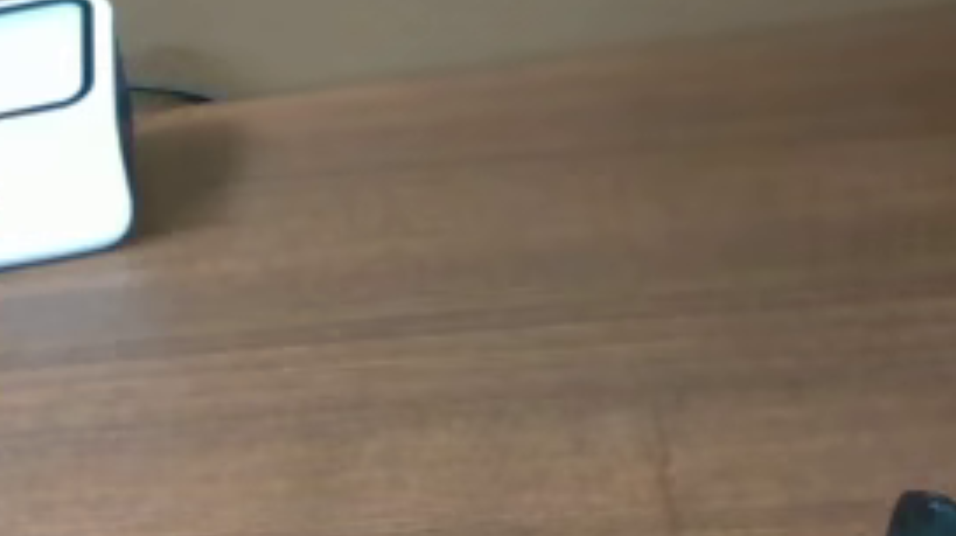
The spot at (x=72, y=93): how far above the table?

It's 67 mm up.

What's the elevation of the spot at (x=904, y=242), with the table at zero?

Its height is 0 mm.

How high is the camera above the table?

The camera is at 257 mm.

